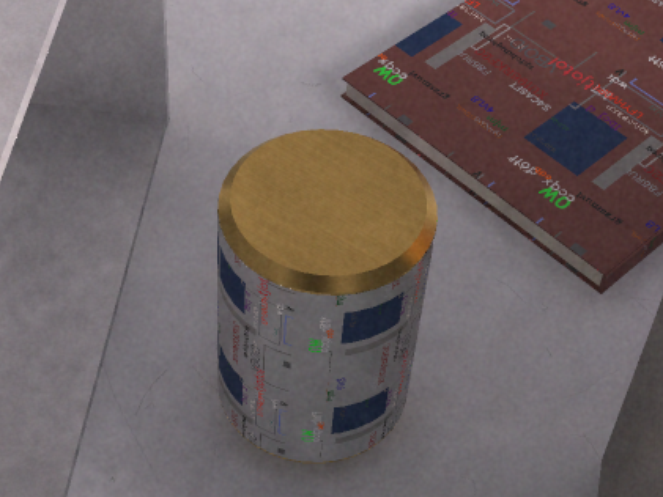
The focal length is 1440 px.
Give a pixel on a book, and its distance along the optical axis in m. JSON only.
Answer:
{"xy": [594, 80], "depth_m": 0.672}

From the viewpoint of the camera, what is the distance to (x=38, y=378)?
0.554m

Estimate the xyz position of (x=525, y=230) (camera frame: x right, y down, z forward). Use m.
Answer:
(0.084, -0.008, 0.624)

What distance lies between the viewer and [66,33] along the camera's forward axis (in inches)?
24.22

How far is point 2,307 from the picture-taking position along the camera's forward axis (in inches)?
22.63

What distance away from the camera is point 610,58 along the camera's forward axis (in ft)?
2.240

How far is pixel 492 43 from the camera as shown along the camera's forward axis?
2.247 ft

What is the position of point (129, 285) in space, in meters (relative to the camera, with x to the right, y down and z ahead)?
(-0.083, 0.015, 0.593)

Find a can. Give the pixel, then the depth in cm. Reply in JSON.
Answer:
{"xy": [320, 291], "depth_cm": 46.1}

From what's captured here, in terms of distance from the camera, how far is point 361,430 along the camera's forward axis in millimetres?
530

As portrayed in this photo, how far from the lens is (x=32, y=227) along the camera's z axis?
60.2 centimetres

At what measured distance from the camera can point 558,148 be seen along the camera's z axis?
0.642 meters
